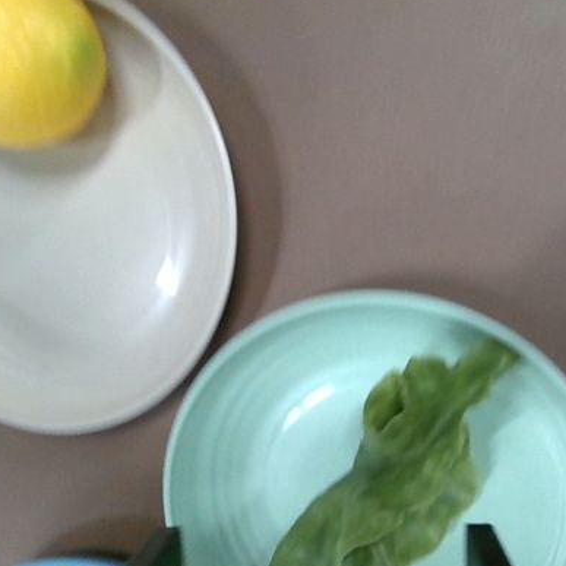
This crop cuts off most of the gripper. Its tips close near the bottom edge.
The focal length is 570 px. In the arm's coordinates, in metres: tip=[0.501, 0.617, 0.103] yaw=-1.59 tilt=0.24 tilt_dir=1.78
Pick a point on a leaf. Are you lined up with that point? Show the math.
Leaf: at (395, 478)
Where the gripper would land: (376, 444)
Error right in the image ≈ 0.008 m
Error up in the image ≈ -0.015 m
Image right, in the arm's axes = (cos(yaw), sin(yaw)) = (cos(-1.59), sin(-1.59)) = (-0.019, -1.000)
Image up, in the arm's axes = (-sin(yaw), cos(yaw)) = (1.000, -0.019)
Move = error right * image right + error up * image up = 0.008 * (-0.019, -1.000) + (-0.015) * (1.000, -0.019) = (-0.015, -0.008) m
Goal = tip + move = (0.501, 0.617) + (-0.015, -0.008) = (0.486, 0.609) m
Length of the move = sqrt((-0.015)^2 + (-0.008)^2) = 0.017 m
Lined up (within 0.02 m)? 0.017 < 0.02, so yes
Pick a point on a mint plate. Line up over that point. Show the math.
Mint plate: at (563, 464)
Where the gripper would land: (376, 444)
Error right in the image ≈ 0.078 m
Error up in the image ≈ -0.013 m
Image right, in the arm's axes = (cos(yaw), sin(yaw)) = (cos(-1.59), sin(-1.59)) = (-0.019, -1.000)
Image up, in the arm's axes = (-sin(yaw), cos(yaw)) = (1.000, -0.019)
Move = error right * image right + error up * image up = 0.078 * (-0.019, -1.000) + (-0.013) * (1.000, -0.019) = (-0.014, -0.078) m
Goal = tip + move = (0.501, 0.617) + (-0.014, -0.078) = (0.487, 0.539) m
Length of the move = sqrt((-0.014)^2 + (-0.078)^2) = 0.079 m
Lined up before the move (within 0.02 m)? 0.079 >= 0.02, so no
